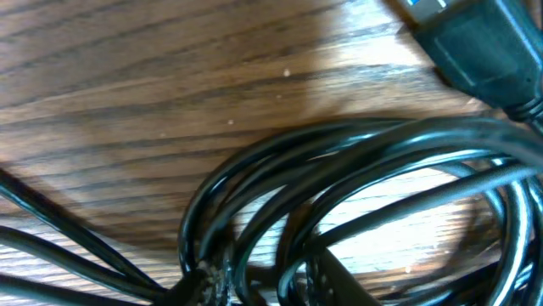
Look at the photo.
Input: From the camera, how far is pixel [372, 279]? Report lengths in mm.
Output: 106 millimeters.
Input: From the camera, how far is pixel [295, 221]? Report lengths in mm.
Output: 87 millimeters.
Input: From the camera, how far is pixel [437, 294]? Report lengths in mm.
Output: 105 millimeters.
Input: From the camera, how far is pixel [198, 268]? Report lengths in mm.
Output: 70 millimeters.
